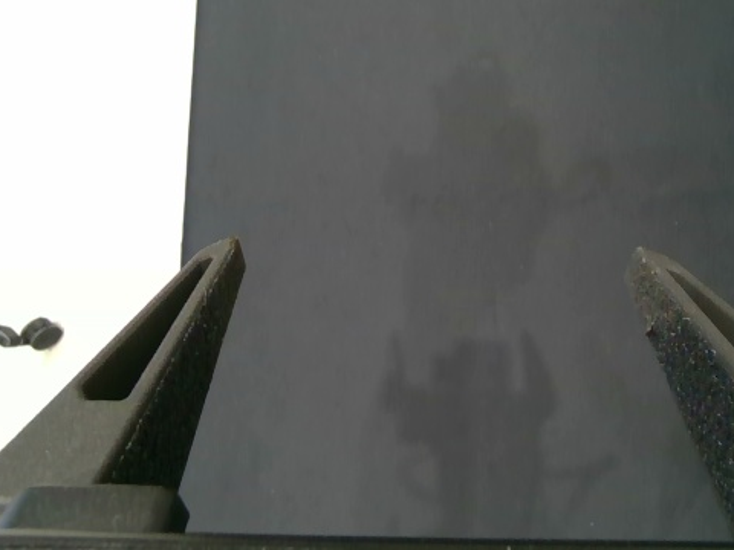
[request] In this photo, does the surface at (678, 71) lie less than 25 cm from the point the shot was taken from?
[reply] No.
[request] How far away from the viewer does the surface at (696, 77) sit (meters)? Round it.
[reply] It's about 0.39 m away.
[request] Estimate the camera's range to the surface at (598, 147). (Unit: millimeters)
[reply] Estimated at 397 mm.
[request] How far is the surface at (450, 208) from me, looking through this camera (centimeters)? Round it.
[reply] Looks like 42 cm.
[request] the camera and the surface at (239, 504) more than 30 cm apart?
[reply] Yes.
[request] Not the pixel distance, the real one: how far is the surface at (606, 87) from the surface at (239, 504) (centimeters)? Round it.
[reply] Approximately 47 cm.
